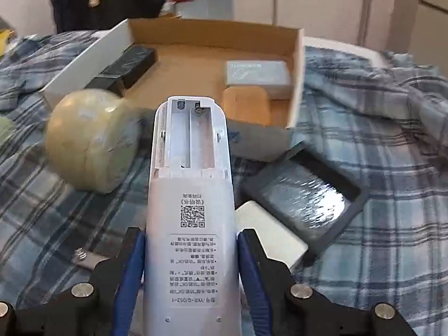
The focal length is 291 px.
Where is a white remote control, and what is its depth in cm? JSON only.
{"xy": [191, 247], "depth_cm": 10.8}
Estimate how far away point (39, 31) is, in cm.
173.6
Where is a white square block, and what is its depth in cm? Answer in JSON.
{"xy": [276, 237], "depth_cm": 15.7}
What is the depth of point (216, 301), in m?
0.097
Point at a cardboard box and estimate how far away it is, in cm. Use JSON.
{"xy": [297, 81], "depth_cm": 22.8}
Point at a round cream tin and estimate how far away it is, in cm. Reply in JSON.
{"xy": [94, 146], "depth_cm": 17.3}
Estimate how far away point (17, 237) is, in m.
0.193
